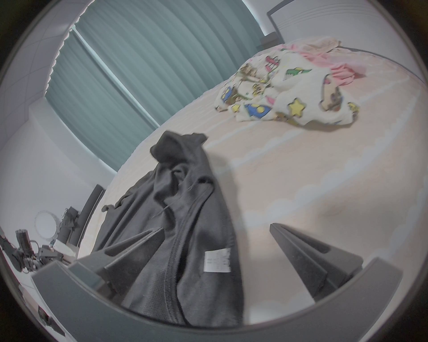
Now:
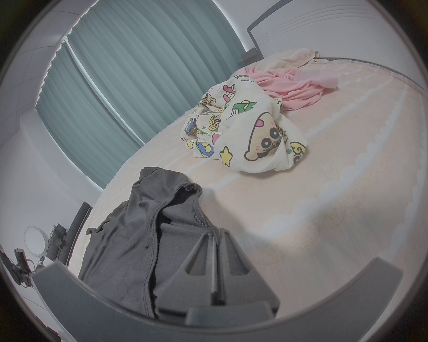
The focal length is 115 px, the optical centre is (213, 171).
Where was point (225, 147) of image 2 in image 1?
[295, 99]
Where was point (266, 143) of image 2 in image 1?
[333, 98]
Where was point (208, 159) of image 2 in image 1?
[258, 121]
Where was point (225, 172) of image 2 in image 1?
[286, 129]
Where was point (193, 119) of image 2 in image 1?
[231, 87]
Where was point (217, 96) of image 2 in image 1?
[259, 66]
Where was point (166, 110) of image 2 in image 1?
[182, 92]
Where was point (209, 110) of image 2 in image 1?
[249, 79]
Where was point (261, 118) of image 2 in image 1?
[327, 77]
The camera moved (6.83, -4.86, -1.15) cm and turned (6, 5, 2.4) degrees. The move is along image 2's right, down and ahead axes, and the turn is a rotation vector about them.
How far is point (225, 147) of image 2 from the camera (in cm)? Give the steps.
Same point in image 1: (295, 99)
Lens distortion: too large to triangulate
Depth by eye ≈ 12.9 cm
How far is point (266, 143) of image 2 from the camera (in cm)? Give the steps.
Same point in image 1: (333, 98)
Lens distortion: too large to triangulate
Depth by eye ≈ 10.4 cm
